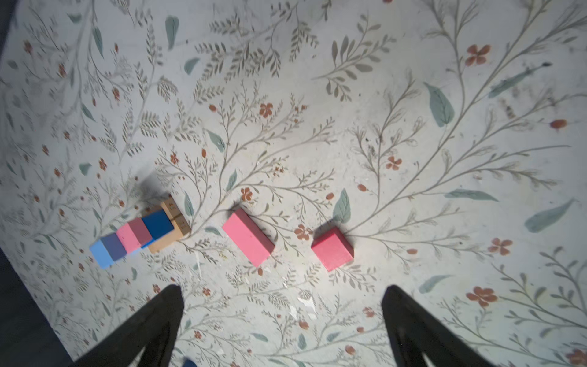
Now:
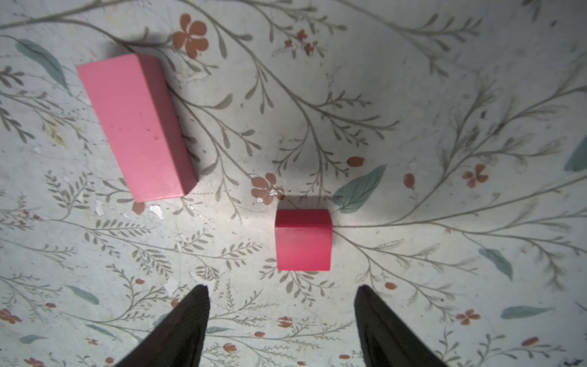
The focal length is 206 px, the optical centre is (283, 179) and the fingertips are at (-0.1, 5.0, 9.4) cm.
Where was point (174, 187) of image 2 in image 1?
[265, 253]
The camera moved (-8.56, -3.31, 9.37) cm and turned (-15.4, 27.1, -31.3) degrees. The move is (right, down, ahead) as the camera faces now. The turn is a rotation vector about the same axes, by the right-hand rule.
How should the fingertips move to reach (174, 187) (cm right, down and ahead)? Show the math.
Same point in image 1: (265, 253)
Lens distortion: small, but non-square pixels can throw off triangulation
Depth by eye ≈ 10.2 cm
Right of the camera = (x - centre x) · depth / focal length = (174 - 283) · 10.2 / 206 = -5.4 cm
Down from the camera = (y - centre y) · depth / focal length = (187 - 179) · 10.2 / 206 = 0.4 cm
From the fingertips = (right, down, depth) - fingertips = (-5.4, 0.4, 10.2) - (-0.1, 5.0, 9.4) = (-5.3, -4.6, 0.8) cm
If I closed now, would that point be between the fingertips? no
